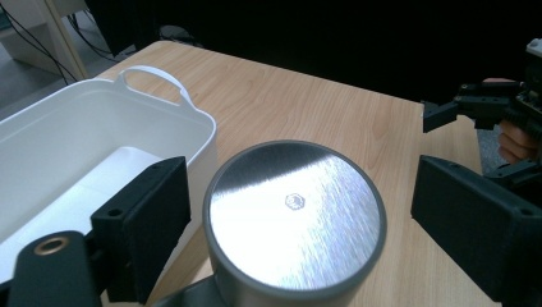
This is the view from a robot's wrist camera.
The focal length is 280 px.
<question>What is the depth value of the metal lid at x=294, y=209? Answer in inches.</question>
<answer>3.3 inches</answer>
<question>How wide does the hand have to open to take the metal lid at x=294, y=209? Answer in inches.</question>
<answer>2.1 inches</answer>
